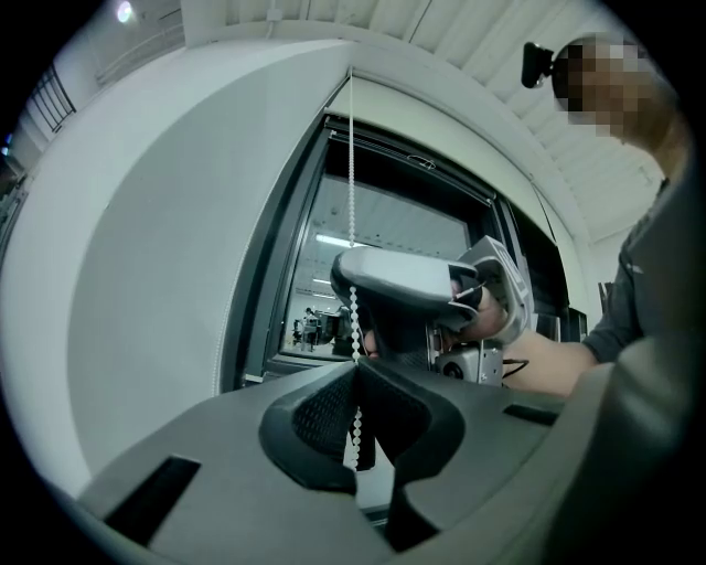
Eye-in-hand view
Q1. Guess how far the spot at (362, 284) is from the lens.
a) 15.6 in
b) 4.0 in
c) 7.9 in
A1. b

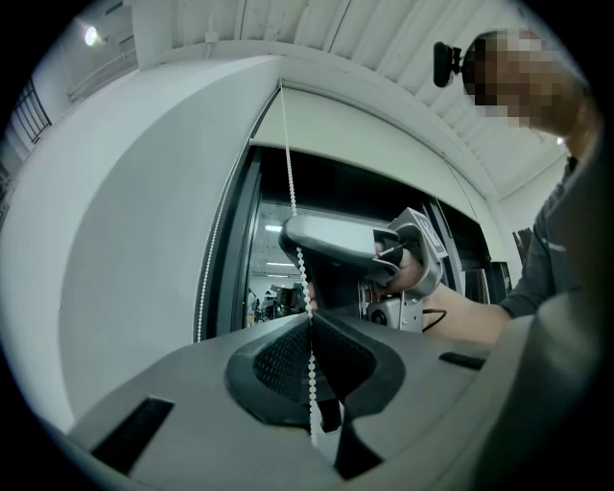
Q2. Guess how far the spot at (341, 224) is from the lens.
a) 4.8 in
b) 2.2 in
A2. a

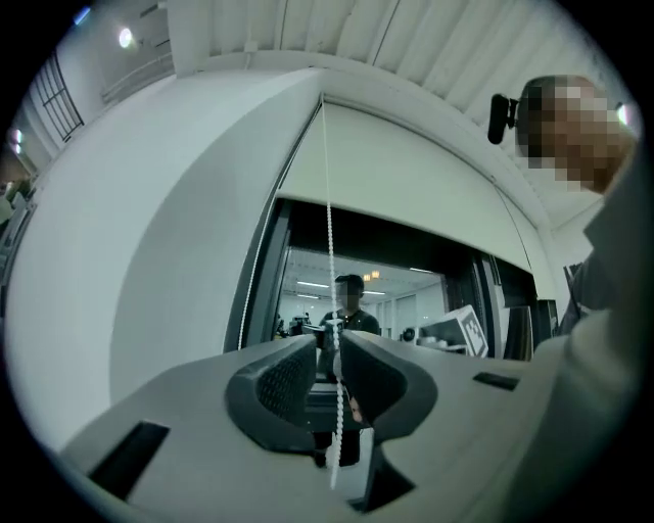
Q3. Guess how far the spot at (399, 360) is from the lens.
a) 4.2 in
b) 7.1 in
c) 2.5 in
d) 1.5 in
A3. c

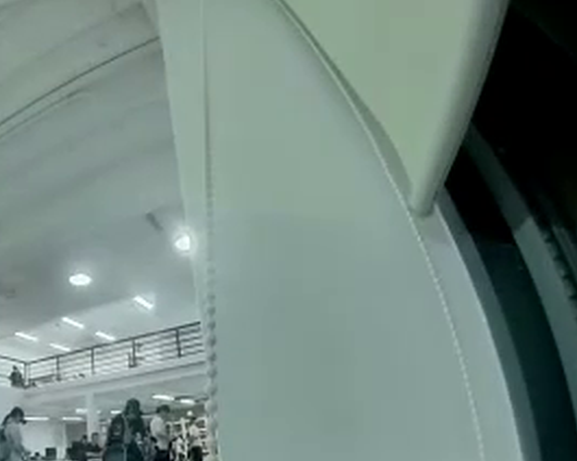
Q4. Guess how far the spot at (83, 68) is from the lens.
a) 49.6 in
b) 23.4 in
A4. a

